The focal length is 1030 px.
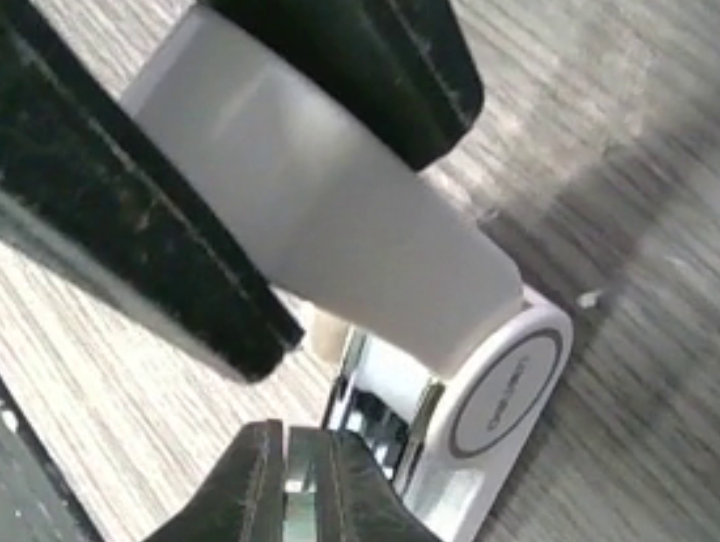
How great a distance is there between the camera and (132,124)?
6.6 cm

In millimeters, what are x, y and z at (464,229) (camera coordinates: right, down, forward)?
(11, -4, 107)

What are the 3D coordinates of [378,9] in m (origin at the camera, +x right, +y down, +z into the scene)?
(0.001, -0.019, 0.075)

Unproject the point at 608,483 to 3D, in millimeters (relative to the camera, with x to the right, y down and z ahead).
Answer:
(34, 29, 142)

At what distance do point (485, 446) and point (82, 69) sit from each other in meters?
0.09

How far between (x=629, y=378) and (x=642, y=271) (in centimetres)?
1.5

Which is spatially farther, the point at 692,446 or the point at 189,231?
the point at 692,446

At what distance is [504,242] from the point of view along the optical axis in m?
0.15

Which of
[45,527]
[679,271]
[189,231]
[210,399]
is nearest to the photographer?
[189,231]

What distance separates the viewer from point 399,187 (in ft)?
0.31

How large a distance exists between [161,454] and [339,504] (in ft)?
0.36

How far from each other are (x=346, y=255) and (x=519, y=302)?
3.9 cm

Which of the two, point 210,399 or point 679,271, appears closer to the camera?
point 679,271

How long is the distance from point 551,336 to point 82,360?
5.07 inches

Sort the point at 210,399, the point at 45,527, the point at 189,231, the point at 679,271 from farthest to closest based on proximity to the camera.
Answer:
1. the point at 45,527
2. the point at 210,399
3. the point at 679,271
4. the point at 189,231

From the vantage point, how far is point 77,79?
0.201 ft

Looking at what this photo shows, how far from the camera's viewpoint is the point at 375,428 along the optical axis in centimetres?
13.6

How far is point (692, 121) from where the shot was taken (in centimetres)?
13.0

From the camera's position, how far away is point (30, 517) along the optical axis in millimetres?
252

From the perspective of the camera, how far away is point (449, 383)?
4.91 inches

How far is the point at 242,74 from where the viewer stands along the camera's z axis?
82mm

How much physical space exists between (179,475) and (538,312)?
106 millimetres
